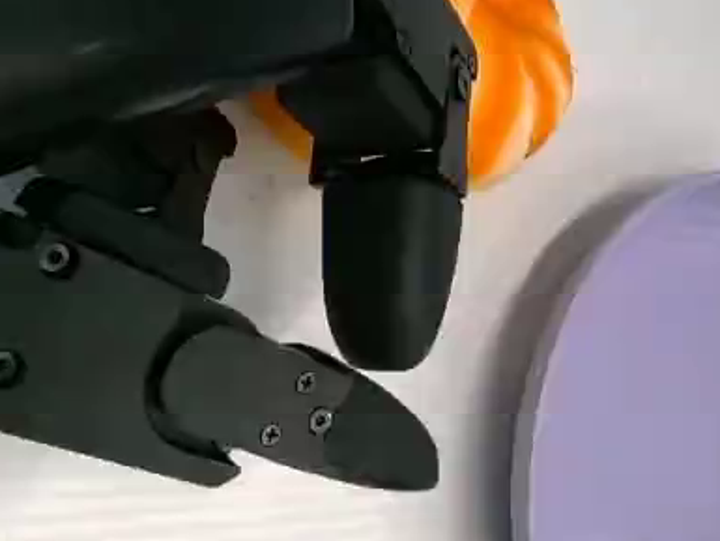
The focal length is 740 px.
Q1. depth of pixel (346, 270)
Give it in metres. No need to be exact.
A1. ~0.14 m

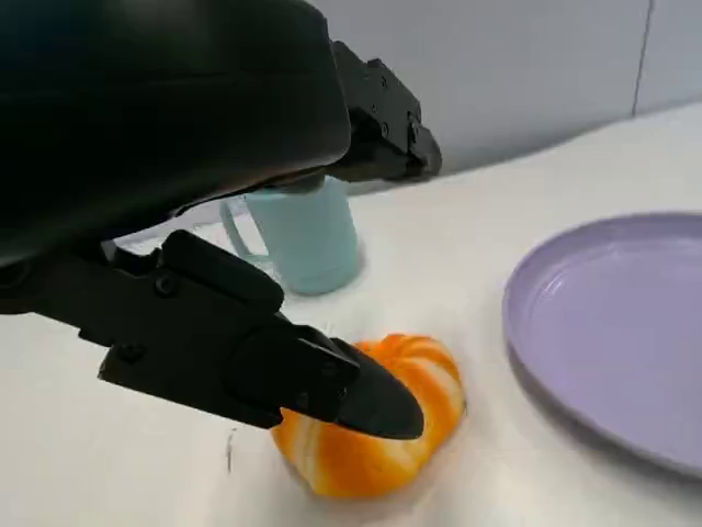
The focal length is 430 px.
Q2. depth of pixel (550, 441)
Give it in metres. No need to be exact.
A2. ~0.21 m

